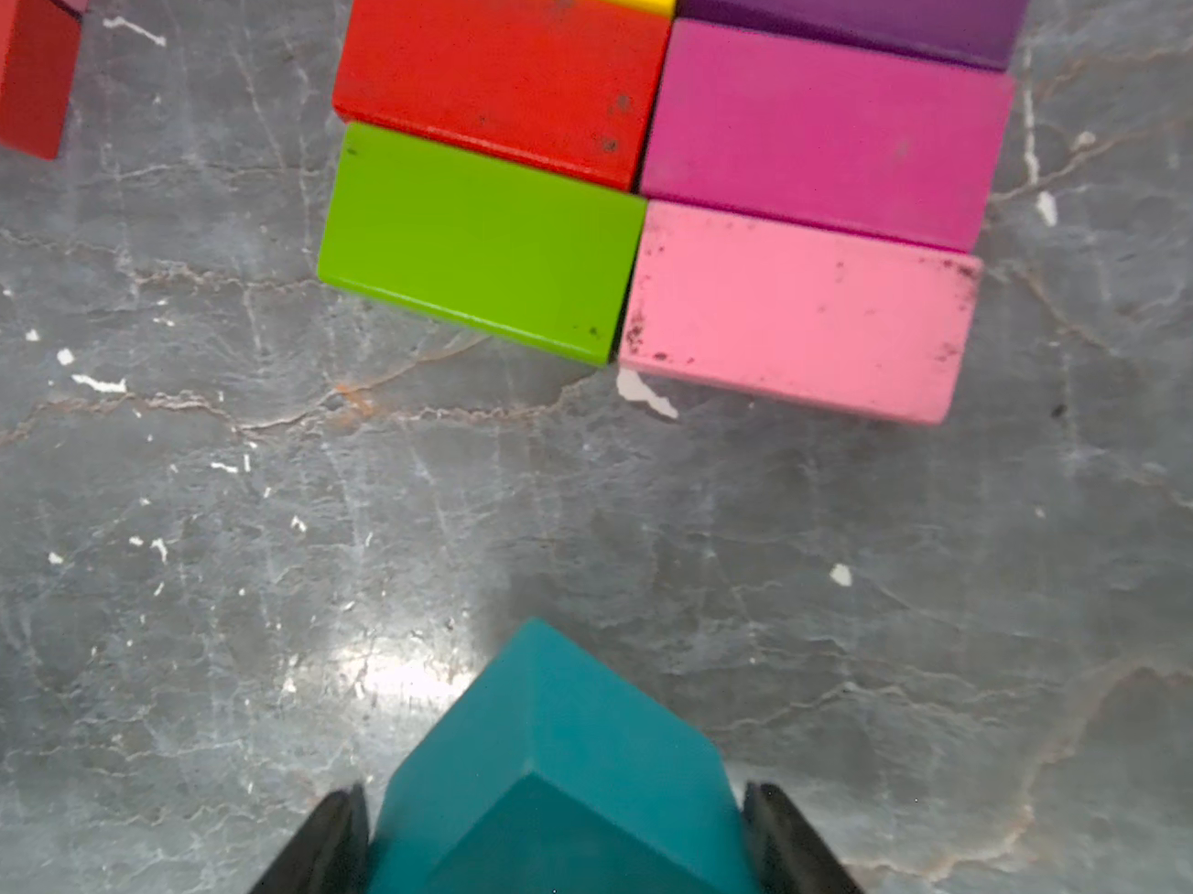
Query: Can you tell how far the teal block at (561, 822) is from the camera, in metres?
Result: 0.07 metres
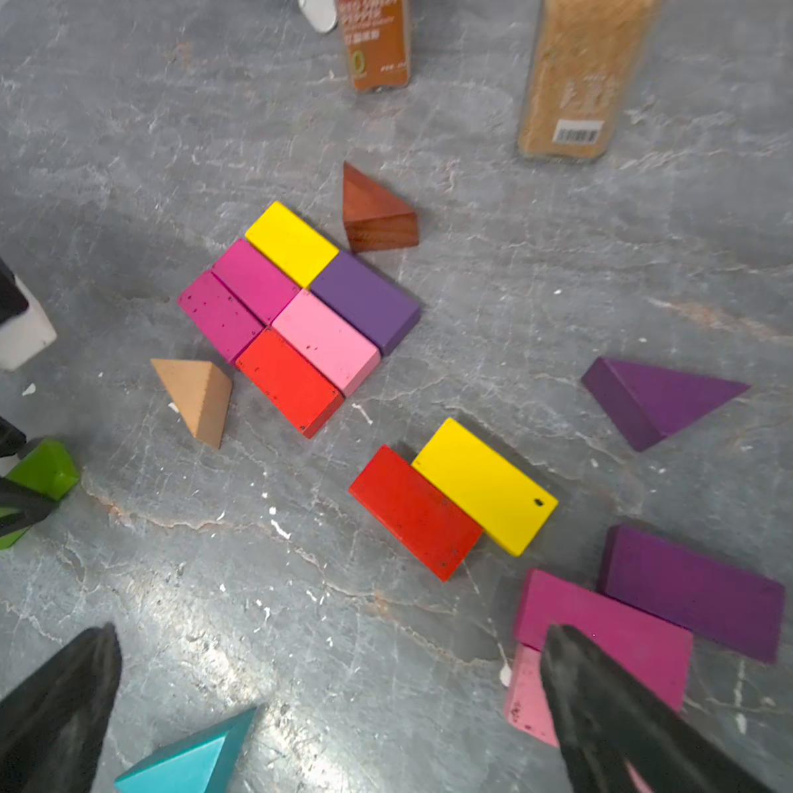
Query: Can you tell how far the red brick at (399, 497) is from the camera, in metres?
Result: 0.22 metres
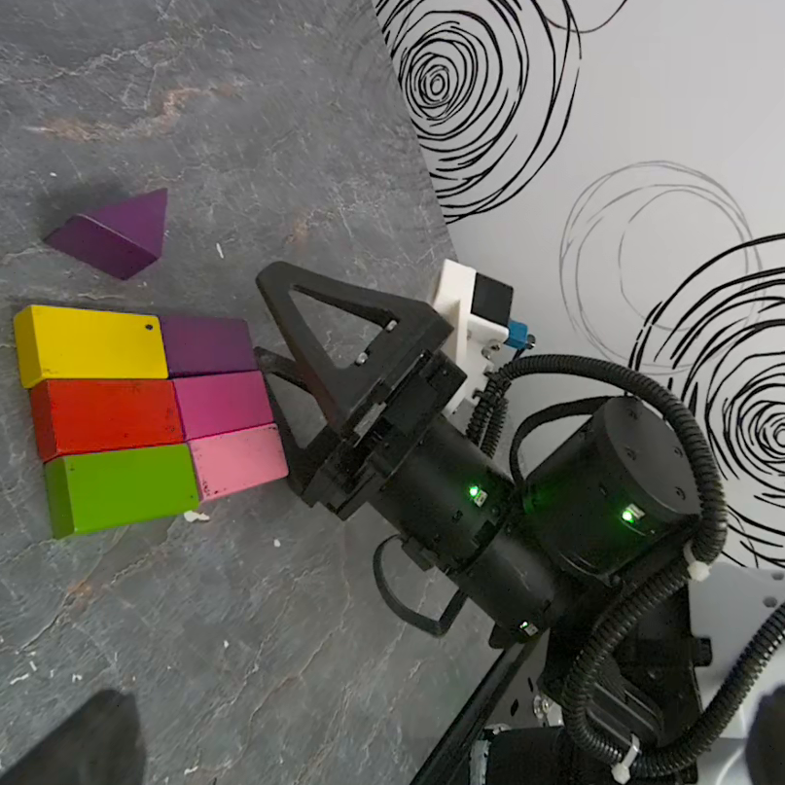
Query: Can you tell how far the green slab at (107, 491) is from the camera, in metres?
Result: 0.27 metres
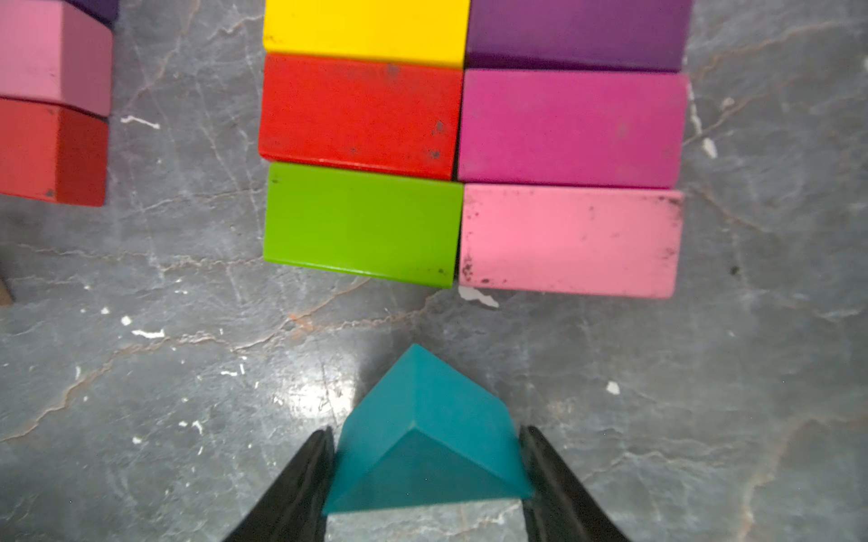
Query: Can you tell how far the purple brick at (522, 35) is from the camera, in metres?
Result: 0.09 metres
